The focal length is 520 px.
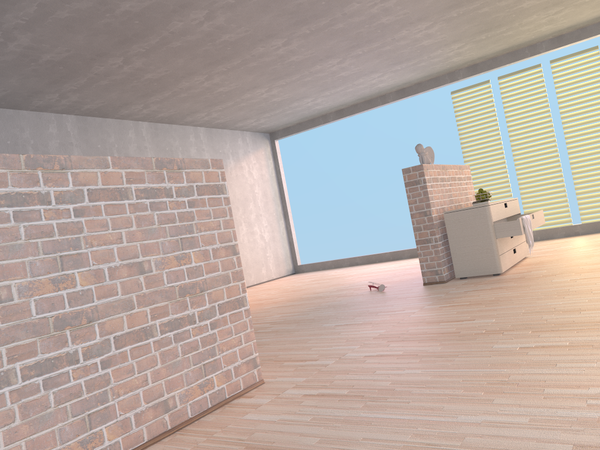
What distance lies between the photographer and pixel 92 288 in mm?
1773

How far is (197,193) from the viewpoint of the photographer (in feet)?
7.39

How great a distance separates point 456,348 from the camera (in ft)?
7.83

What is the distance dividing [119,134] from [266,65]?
2.18 metres

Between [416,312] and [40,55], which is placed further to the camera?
[40,55]

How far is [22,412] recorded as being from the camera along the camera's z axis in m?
1.53

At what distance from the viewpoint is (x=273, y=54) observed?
205 inches

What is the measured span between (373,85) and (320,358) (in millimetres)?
5214

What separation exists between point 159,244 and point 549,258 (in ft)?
13.2

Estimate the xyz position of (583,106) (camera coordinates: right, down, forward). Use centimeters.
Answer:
(346, -144, 635)

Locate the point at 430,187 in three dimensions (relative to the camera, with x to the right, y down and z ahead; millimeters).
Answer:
(1153, -329, 4596)

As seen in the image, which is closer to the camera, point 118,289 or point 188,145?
point 118,289

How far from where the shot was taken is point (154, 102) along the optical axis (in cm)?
606

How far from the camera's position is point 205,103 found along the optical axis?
21.2 feet

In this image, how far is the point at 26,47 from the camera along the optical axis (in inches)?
160

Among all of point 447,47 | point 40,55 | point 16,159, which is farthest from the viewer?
point 447,47

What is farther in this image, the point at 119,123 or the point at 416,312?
the point at 119,123

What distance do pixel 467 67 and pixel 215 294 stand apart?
5999 mm

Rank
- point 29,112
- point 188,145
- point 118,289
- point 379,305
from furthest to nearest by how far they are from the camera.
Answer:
point 188,145 > point 29,112 > point 379,305 > point 118,289

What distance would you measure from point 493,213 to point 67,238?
11.9 feet

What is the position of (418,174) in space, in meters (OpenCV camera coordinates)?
(1.04, -0.44, 4.56)

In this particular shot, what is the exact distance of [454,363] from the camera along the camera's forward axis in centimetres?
216

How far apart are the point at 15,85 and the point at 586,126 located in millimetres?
6325
